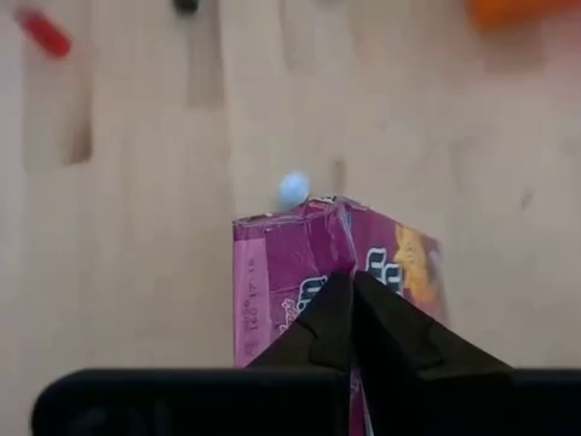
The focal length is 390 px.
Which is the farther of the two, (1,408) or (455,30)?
(455,30)

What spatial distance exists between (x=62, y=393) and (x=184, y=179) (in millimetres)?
242

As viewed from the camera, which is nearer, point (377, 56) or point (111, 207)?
point (111, 207)

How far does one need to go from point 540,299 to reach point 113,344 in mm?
281

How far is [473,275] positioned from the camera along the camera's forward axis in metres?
0.258

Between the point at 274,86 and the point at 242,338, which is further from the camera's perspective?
the point at 274,86

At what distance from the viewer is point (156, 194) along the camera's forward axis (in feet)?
0.876

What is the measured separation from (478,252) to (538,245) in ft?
0.142

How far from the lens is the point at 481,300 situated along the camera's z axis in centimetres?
25.5

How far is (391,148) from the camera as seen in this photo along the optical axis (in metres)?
0.274

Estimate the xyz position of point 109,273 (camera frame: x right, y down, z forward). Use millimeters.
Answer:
(-116, 36, 258)

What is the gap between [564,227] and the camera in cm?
26.4

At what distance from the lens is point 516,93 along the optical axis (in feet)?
0.921

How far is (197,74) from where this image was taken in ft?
0.926

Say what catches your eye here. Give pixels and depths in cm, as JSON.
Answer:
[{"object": "box", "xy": [338, 262], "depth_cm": 11.0}]

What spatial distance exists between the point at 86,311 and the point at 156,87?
0.516 ft

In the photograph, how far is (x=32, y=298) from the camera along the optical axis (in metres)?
0.254

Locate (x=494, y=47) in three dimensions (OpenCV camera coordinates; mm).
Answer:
(154, -129, 287)
